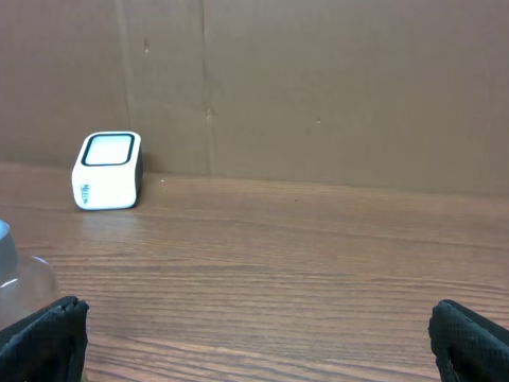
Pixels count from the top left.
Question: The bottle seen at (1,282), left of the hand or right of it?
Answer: left

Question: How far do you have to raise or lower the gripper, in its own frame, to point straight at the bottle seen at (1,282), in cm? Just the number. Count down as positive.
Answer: 4.7

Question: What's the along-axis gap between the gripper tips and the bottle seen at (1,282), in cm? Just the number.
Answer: 6.9

